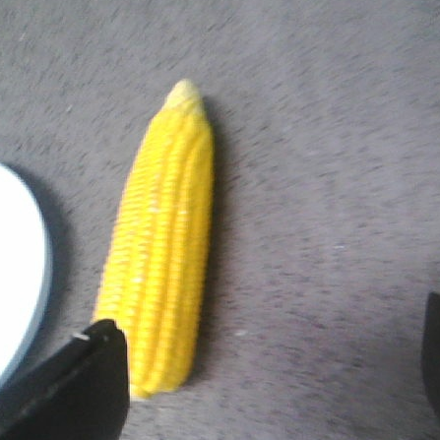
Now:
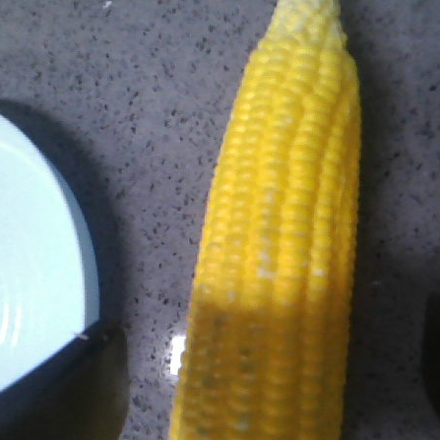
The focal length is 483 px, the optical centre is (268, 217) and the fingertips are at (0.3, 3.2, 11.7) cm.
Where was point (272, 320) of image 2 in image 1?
[156, 231]
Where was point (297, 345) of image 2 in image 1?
[170, 243]
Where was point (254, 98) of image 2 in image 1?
[150, 135]
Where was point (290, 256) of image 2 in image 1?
[167, 202]
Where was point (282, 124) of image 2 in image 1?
[165, 145]
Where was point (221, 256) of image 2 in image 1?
[130, 206]
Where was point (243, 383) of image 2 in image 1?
[139, 259]
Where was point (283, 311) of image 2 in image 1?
[163, 227]
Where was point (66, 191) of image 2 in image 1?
[36, 203]
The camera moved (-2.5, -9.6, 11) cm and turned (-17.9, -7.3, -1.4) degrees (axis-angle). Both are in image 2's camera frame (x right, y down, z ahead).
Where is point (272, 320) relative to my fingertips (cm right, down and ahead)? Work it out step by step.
In image 1: (156, 231)
Lens distortion: small
With the camera's turn undone = (156, 231) rotated by (17.9, 7.3, 1.4) degrees = (218, 75)
Disparity in y = 75 − 320 = -245 px
Pixels from centre = 75 − 217 = -142 px
Depth = (focal length × move down − pixels from centre × move ahead) / disparity = (483 × (-9.6) − (-142) × 11) / (-245) = (-4636.8 − (-1562)) / (-245) = -3074.8 / (-245) = 12.6 cm
Right of the camera = (x − centre x) × depth / focal length = (272 − 268) × 12.6 / 483 = 0.1 cm
Down from the camera = (y − centre y) × depth / focal length = (320 − 217) × 12.6 / 483 = 2.7 cm
From the fingertips = (right, down, depth) − fingertips = (0.1, 2.7, 12.6) − (0.3, 3.2, 11.7) = (-0.2, -0.5, 0.9) cm
Between the fingers? maybe
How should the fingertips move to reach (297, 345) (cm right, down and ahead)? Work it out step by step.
In image 1: (170, 243)
Lens distortion: small
With the camera's turn undone = (170, 243) rotated by (17.9, 7.3, 1.4) degrees = (232, 88)
Disparity in y = 88 − 345 = -257 px
Pixels from centre = 88 − 217 = -129 px
Depth = (focal length × move down − pixels from centre × move ahead) / disparity = (483 × (-9.6) − (-129) × 11) / (-257) = (-4636.8 − (-1419)) / (-257) = -3217.8 / (-257) = 12.5 cm
Right of the camera = (x − centre x) × depth / focal length = (297 − 268) × 12.5 / 483 = 0.8 cm
Down from the camera = (y − centre y) × depth / focal length = (345 − 217) × 12.5 / 483 = 3.3 cm
From the fingertips = (right, down, depth) − fingertips = (0.8, 3.3, 12.5) − (0.3, 3.2, 11.7) = (0.5, 0.1, 0.8) cm
Between the fingers? maybe
